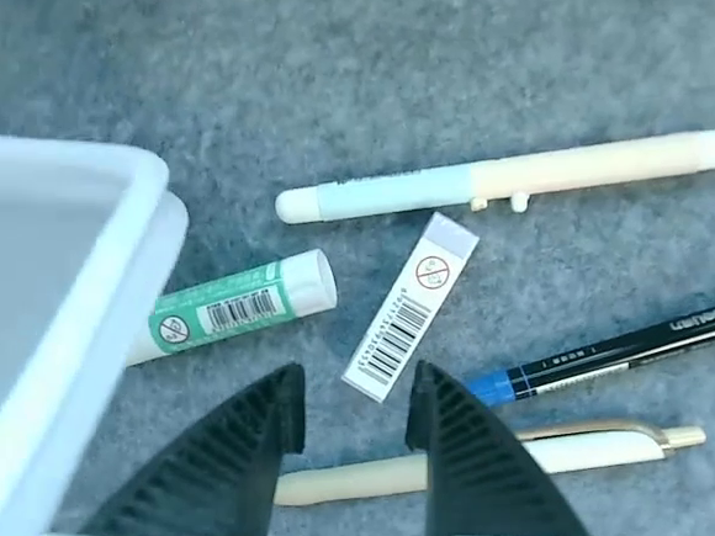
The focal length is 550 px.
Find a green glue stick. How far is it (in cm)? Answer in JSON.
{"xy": [241, 306], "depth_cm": 17.6}
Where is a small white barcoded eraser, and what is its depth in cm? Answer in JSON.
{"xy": [409, 306], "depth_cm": 17.0}
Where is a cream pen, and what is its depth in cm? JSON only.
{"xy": [586, 451], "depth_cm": 17.2}
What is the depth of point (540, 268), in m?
0.179
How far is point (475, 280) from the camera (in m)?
0.182
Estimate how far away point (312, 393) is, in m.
0.193
